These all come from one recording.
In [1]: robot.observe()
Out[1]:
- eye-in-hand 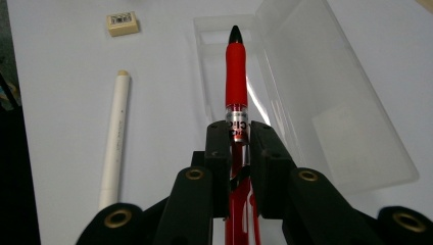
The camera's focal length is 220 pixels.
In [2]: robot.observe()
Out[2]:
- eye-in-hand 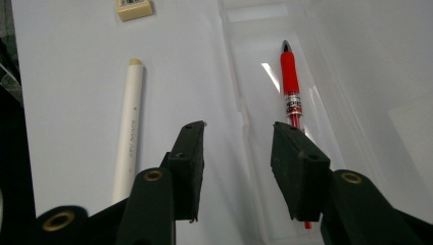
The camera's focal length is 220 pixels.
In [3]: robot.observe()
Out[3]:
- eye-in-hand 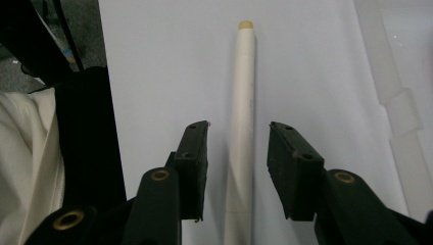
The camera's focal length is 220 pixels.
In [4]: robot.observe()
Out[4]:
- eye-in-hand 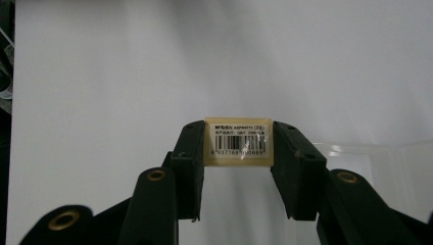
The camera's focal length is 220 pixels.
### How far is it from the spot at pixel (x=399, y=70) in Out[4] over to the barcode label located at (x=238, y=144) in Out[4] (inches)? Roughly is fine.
Best guess: 8 inches.

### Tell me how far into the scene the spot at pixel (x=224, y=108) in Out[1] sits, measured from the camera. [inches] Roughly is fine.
Roughly 9 inches.

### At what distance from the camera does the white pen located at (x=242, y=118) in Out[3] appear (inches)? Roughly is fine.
The white pen located at (x=242, y=118) in Out[3] sits about 5 inches away.

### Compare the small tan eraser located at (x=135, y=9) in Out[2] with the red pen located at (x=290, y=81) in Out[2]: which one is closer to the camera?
It's the red pen.

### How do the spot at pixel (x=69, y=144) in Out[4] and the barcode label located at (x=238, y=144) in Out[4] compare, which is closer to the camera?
I'd say the barcode label located at (x=238, y=144) in Out[4].

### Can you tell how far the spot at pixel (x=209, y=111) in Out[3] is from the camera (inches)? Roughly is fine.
Roughly 6 inches from the viewpoint.

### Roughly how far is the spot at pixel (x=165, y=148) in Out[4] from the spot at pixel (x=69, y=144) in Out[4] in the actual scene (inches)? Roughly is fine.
Roughly 3 inches in a straight line.

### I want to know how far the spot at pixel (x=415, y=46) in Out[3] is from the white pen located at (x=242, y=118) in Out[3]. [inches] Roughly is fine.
Best guess: 5 inches.

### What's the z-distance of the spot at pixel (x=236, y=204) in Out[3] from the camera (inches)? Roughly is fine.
That's 4 inches.

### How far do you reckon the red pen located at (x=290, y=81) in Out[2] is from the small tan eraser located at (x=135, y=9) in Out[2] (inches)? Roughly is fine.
That's roughly 6 inches.

